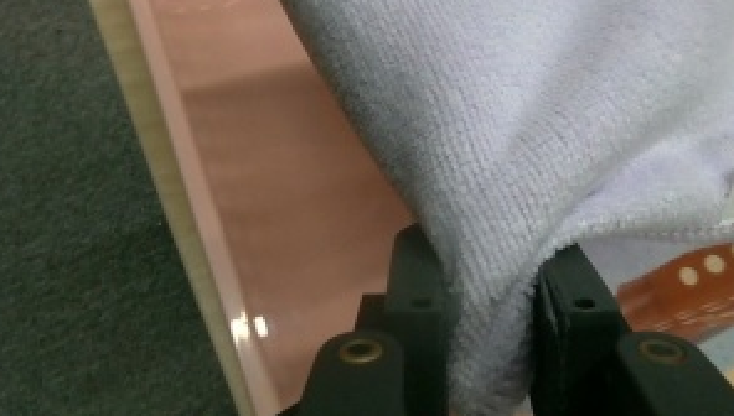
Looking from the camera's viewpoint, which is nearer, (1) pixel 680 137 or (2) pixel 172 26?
(1) pixel 680 137

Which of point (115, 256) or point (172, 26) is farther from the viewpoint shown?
point (115, 256)

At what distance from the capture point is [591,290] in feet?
0.252

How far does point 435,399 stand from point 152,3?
25.5 centimetres

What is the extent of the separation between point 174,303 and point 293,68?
0.659 meters

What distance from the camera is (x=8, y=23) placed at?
0.998 meters

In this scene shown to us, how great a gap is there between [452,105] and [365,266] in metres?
0.150

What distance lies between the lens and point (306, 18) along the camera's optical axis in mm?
103

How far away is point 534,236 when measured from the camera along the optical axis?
0.280 ft

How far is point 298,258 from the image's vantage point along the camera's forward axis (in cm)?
23.1

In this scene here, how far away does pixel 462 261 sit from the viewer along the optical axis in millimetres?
86

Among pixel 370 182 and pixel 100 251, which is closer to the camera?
pixel 370 182

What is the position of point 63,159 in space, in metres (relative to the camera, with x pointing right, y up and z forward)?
(-0.477, 0.075, 0.914)

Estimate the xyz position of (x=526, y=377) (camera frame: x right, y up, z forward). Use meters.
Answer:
(0.027, -0.029, 0.088)

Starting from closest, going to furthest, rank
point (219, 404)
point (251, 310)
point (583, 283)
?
point (583, 283)
point (251, 310)
point (219, 404)

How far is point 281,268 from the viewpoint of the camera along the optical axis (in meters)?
0.228

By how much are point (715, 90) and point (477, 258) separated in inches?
3.74

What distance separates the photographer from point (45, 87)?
37.84 inches

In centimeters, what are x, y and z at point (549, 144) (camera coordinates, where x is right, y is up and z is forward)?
(3.1, 1.1, 9.0)

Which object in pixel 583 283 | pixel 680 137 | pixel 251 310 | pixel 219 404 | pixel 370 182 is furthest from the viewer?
pixel 219 404

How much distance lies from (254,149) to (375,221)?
0.063 m

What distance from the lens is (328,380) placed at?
0.064 metres

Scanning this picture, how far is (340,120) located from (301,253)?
72 millimetres
